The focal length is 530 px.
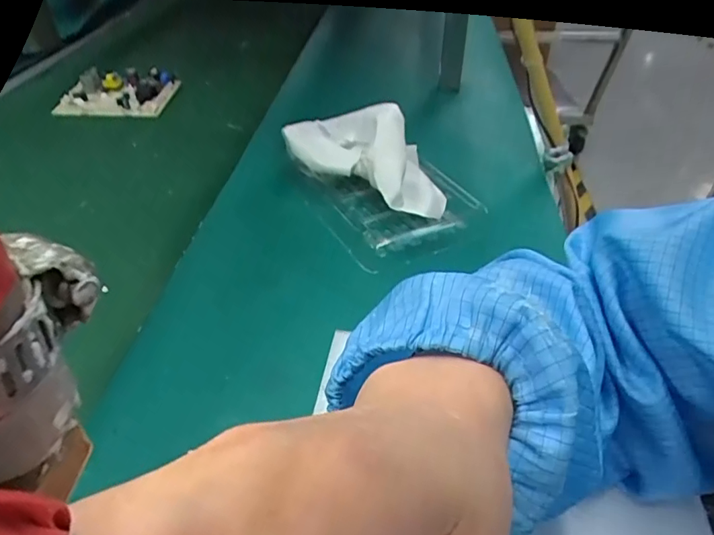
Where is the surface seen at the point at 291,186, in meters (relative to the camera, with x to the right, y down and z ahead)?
(-0.065, -0.081, 0.525)

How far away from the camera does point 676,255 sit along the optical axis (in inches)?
9.37

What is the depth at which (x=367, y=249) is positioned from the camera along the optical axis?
448 millimetres

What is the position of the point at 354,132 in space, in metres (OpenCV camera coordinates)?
(-0.002, -0.136, 0.529)

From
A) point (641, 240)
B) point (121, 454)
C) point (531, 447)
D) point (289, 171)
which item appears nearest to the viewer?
point (531, 447)

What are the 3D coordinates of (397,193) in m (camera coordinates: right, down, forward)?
(0.036, -0.066, 0.471)

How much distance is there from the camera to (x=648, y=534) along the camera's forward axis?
0.28 m

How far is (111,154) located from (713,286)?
614mm

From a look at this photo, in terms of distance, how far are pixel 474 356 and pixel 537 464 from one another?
3.8 centimetres

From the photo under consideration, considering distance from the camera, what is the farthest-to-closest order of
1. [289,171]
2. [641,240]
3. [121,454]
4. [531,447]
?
1. [289,171]
2. [121,454]
3. [641,240]
4. [531,447]

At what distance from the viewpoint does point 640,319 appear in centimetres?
26.5

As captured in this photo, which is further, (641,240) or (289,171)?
(289,171)

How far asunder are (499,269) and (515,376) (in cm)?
12.0

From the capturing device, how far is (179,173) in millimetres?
604

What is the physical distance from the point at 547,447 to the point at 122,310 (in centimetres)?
38.7

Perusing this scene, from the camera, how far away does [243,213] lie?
20.00 inches

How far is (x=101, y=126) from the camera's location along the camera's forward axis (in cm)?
68.2

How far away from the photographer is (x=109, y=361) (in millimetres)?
449

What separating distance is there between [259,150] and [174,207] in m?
0.11

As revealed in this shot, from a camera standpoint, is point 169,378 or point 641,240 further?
point 169,378

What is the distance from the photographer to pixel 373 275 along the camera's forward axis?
0.45 metres

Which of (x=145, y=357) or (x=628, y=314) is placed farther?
(x=145, y=357)

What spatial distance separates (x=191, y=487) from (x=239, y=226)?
0.42 m
